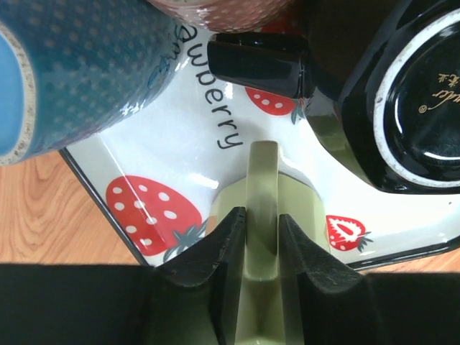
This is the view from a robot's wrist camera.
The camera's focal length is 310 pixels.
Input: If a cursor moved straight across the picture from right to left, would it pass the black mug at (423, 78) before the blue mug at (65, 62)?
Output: yes
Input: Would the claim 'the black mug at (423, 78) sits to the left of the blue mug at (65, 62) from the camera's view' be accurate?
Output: no
